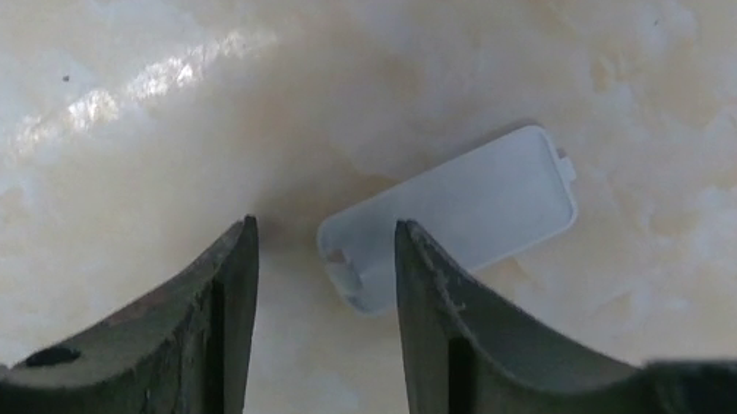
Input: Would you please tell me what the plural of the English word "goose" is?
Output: The plural of "goose" is "geese".
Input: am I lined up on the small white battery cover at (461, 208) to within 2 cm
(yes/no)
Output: no
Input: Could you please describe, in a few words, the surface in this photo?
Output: A glossy, beige marbled surface
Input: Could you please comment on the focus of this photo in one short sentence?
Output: The photo is somewhat soft and blurry, with little fine detail.
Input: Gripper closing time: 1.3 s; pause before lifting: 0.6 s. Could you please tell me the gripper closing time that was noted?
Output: The noted gripper closing time is 1.3 s.
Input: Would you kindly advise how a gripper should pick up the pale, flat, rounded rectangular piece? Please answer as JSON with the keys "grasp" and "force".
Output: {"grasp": "pinch across its two long edges", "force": "gentle"}
